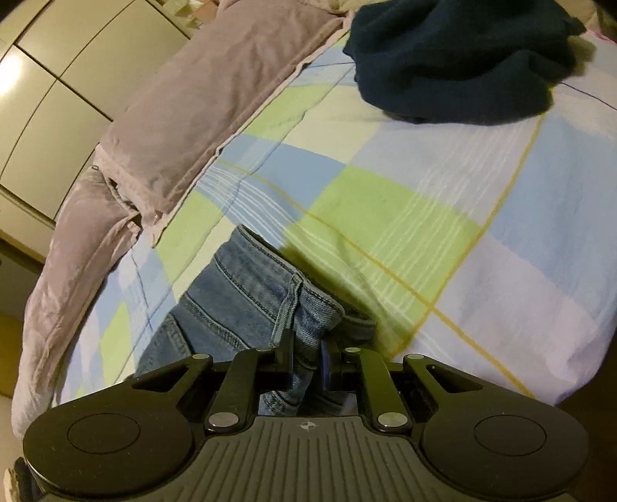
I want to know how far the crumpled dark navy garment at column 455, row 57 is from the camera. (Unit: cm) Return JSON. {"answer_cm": 19.7}
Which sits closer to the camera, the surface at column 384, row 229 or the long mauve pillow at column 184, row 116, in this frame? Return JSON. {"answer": "surface at column 384, row 229"}
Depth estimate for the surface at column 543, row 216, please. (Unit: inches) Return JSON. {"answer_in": 5.8}
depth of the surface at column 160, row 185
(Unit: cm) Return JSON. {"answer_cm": 53.5}
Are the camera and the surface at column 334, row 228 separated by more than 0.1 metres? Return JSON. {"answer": true}
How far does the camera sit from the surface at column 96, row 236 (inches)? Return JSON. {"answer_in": 22.7}
